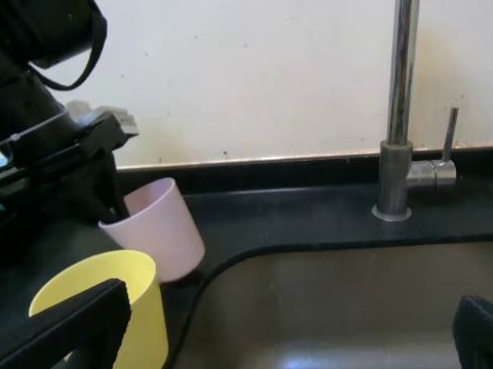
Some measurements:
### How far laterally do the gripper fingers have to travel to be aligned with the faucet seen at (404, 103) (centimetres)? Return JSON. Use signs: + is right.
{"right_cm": 11.8}

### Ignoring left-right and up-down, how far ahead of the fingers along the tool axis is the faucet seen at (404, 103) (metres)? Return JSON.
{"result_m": 0.296}

